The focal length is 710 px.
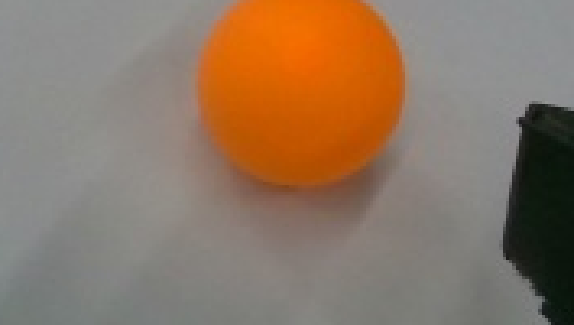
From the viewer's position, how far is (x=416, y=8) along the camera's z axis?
0.622 ft

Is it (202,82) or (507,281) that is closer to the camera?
(202,82)

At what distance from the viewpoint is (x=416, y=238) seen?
15.2cm

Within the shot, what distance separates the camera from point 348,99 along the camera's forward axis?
12.5 centimetres

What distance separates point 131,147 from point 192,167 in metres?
0.014

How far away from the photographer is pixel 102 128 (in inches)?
5.74

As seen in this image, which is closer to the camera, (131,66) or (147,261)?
(147,261)

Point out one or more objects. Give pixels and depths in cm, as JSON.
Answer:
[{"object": "orange ball", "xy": [303, 82], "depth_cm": 12.3}]

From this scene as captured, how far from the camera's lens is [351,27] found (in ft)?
0.416

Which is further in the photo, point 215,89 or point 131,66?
point 131,66

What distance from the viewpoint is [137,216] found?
0.138m

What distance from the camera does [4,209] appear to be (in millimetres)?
130

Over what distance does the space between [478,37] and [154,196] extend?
0.317 ft

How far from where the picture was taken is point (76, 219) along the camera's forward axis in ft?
0.439

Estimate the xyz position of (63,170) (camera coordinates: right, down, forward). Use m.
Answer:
(-0.045, 0.002, 0.138)

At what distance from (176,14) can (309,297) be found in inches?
2.92

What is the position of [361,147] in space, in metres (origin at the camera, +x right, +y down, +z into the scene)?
(0.013, -0.003, 0.132)
